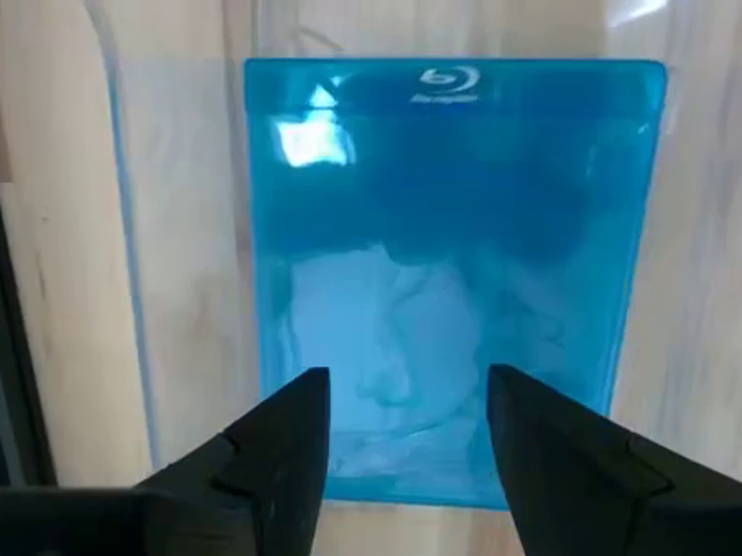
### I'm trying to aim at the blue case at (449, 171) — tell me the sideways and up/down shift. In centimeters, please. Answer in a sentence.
Move the gripper 2 centimetres to the right and 3 centimetres up.

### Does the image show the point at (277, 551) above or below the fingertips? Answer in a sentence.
The point at (277, 551) appears below the fingertips in the image.

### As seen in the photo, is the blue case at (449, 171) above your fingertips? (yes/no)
Yes.

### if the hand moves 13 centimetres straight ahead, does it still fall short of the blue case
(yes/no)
no

